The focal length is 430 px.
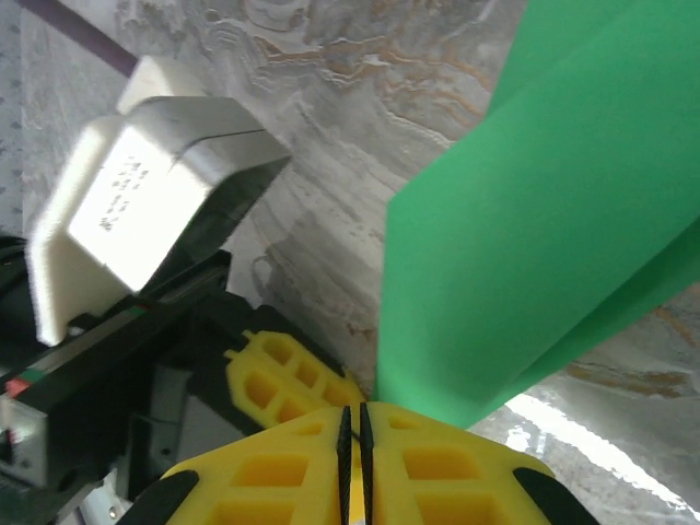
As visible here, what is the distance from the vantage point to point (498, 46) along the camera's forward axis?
0.363ft

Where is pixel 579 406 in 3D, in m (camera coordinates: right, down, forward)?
(0.055, 0.035, 0.103)

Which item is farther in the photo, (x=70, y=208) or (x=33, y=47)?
(x=33, y=47)

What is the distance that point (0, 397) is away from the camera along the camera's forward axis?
3.63 inches

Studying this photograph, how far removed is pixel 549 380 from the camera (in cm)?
10.8

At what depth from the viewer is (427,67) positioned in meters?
0.126

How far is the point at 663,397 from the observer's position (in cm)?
9.1

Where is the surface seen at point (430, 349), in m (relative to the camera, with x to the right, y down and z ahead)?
(0.019, 0.021, 0.105)

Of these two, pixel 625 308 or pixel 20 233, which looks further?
pixel 20 233

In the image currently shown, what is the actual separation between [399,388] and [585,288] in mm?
58

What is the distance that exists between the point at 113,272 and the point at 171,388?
3.7 centimetres

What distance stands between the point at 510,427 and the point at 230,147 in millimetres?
101

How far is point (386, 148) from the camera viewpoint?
0.138m

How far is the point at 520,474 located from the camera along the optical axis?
6.1 centimetres

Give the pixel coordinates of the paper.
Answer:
(548, 218)

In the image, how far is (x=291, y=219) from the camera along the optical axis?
173 mm

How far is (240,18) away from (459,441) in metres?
0.193

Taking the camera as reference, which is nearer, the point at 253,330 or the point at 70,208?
the point at 70,208
